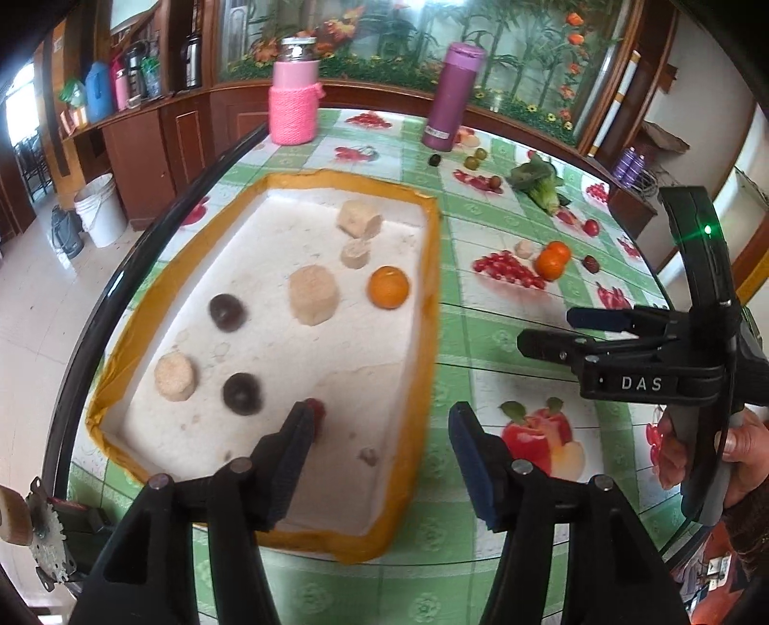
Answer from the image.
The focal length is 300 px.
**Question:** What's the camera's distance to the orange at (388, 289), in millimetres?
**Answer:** 214

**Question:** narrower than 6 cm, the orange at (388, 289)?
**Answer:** Yes.

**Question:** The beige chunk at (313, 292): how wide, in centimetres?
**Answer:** 3.5

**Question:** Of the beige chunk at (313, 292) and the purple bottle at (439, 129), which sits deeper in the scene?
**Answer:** purple bottle

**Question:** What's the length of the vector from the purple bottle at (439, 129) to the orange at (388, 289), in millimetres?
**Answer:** 405

